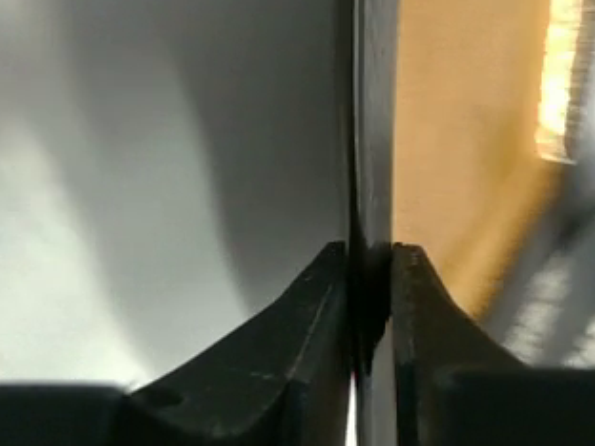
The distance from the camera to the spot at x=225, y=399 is 7.5 cm.
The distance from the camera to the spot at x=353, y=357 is 13.9 cm.
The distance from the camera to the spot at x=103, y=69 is 16.5 cm.
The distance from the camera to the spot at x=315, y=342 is 9.5 cm.
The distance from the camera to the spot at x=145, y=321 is 20.4 cm.
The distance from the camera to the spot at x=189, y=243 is 20.3 cm.
